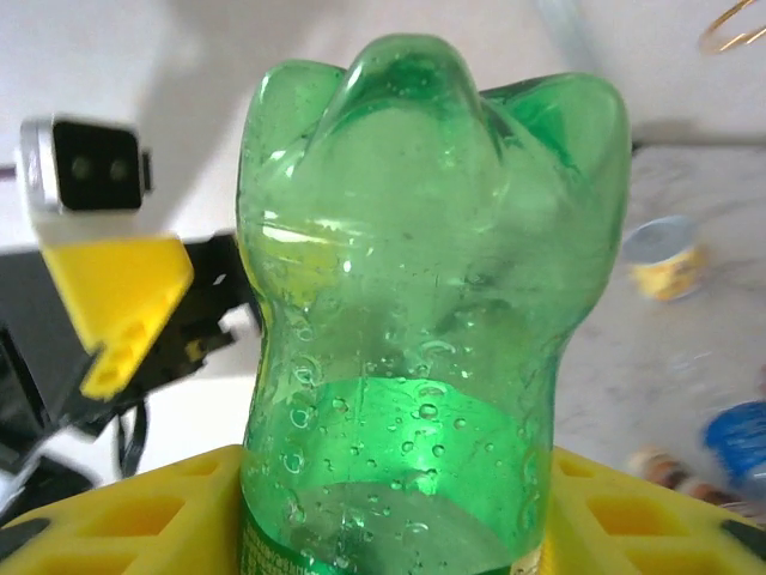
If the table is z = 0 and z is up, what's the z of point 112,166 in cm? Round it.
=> 46 centimetres.
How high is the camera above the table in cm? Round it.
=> 44 centimetres.
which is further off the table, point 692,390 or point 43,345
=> Point 43,345.
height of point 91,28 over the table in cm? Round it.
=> 59 centimetres.
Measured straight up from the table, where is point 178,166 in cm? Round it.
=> 44 centimetres.
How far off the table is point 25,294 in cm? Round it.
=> 44 centimetres.
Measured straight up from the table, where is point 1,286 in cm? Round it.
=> 45 centimetres.
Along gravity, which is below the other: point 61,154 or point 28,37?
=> Point 61,154.
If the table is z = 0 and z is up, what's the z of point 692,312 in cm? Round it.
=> 0 centimetres.
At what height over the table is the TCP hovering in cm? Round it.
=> 38 centimetres.
